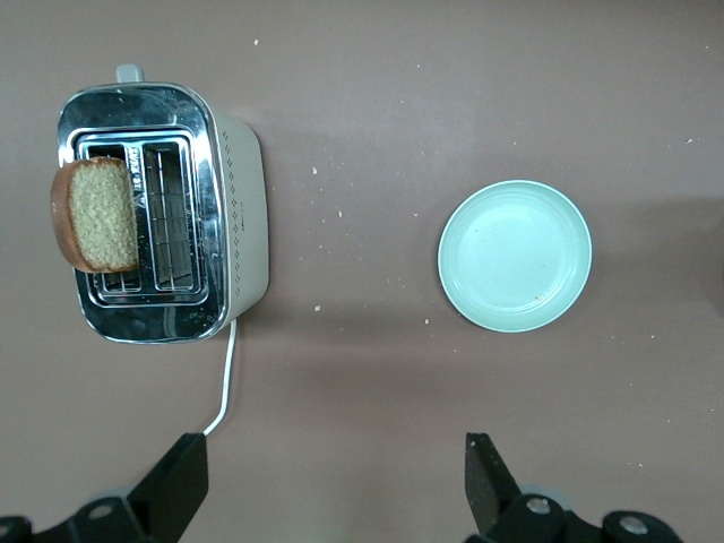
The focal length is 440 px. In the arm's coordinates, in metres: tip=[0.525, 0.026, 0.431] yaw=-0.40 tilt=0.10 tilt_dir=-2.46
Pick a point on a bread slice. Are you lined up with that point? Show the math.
Bread slice: at (92, 192)
Going straight down, the gripper lands at: (373, 266)
Gap right in the image: about -0.240 m
Gap up in the image: about 0.100 m
Image right, in the arm's axes = (cos(yaw), sin(yaw)) = (cos(-0.40), sin(-0.40)) = (0.921, -0.389)
Image up, in the arm's axes = (-sin(yaw), cos(yaw)) = (0.389, 0.921)
Move = gap right * image right + gap up * image up = -0.240 * (0.921, -0.389) + 0.100 * (0.389, 0.921) = (-0.182, 0.185) m
Target = tip + move = (0.525, 0.026) + (-0.182, 0.185) = (0.343, 0.211) m
Distance to move = sqrt((-0.182)^2 + 0.185^2) = 0.260 m
Lined up (within 0.02 m)? 0.260 >= 0.02, so no
